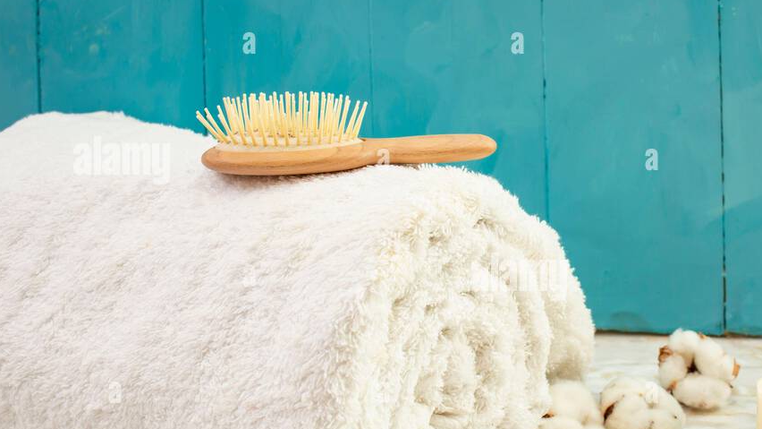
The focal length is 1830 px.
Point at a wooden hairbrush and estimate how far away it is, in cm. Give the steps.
Location: (317, 137)
Edges: (200, 123), (494, 149)
Size in the image = √((494 - 200)² + (149 - 123)²) = 295 px
Physical size ≈ 19.5 cm
Distance from the camera = focal length · physical size / size in the image = 1830 · 19.5 / 295 = 121.0 cm
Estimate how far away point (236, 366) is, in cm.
109.2
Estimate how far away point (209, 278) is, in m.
1.135
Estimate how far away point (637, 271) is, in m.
1.564
